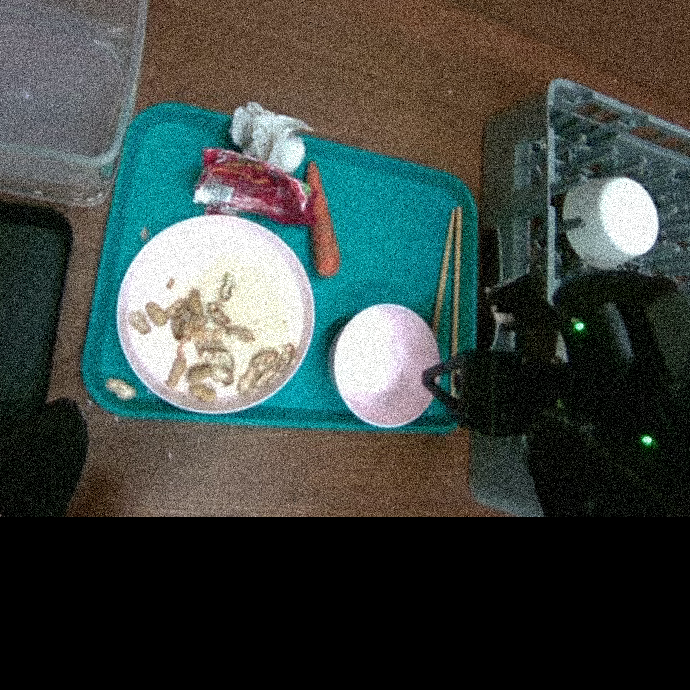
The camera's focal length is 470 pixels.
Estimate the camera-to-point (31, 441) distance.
0.073 m.
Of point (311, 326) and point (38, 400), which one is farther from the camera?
Point (311, 326).
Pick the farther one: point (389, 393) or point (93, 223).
Point (389, 393).
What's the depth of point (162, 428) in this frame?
0.415 m.
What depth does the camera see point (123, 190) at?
0.430 m.
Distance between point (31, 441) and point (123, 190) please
0.402 m.
